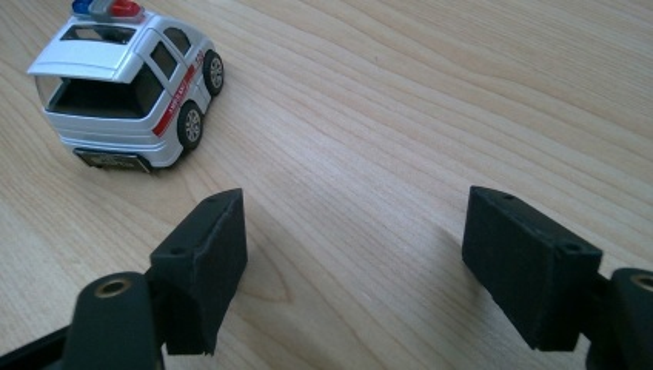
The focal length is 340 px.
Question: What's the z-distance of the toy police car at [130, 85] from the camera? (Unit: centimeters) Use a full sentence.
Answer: From where the picture was taken, the toy police car at [130, 85] is about 10 cm away.

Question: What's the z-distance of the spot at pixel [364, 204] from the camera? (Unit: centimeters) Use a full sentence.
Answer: From where the picture was taken, the spot at pixel [364, 204] is about 11 cm away.

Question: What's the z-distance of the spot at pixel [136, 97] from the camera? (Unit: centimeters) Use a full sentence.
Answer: From where the picture was taken, the spot at pixel [136, 97] is about 10 cm away.

